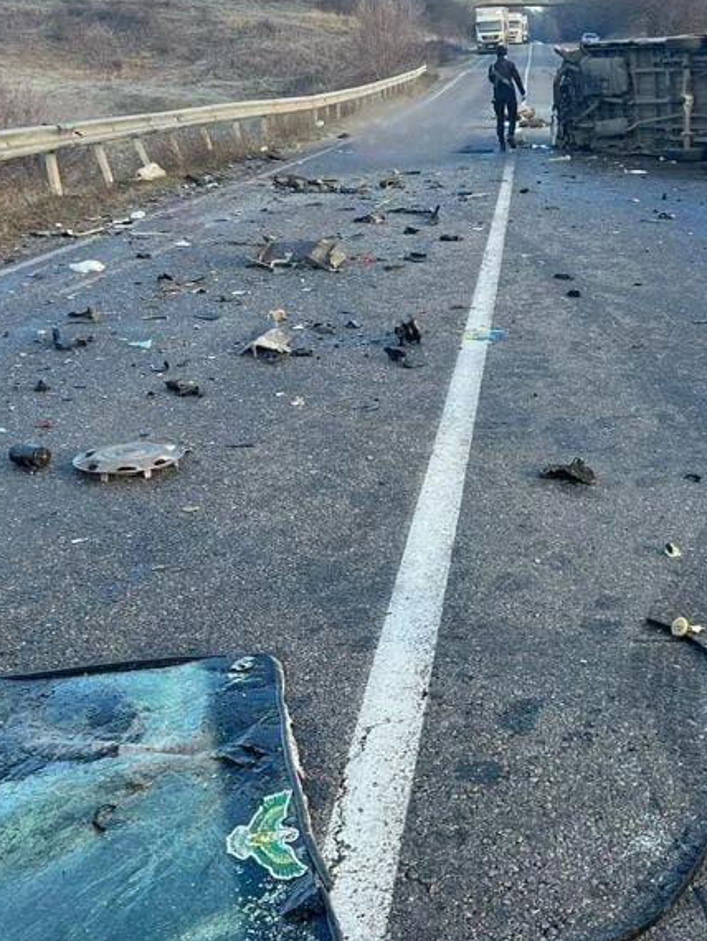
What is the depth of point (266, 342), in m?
6.836
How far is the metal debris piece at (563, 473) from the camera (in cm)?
470.3
